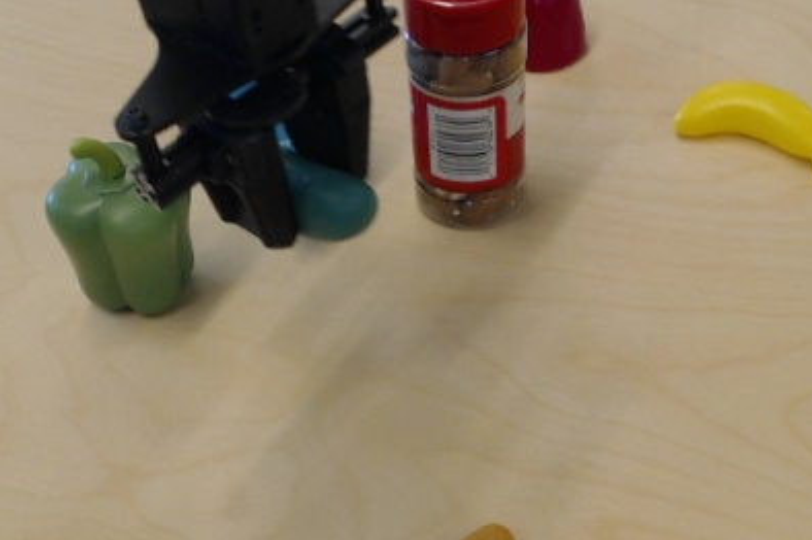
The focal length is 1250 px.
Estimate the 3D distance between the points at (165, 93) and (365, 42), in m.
0.065
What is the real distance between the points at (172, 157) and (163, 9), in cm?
4.2
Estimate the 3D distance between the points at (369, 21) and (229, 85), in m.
0.063
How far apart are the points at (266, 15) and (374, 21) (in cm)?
5.6
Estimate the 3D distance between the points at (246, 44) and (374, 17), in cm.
6.2
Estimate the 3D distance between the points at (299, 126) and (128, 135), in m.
0.083
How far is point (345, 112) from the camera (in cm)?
38.1
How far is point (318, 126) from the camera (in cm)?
39.8
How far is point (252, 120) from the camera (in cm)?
36.0
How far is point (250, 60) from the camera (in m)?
0.343
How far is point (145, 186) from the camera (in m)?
0.350
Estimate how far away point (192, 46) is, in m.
0.355
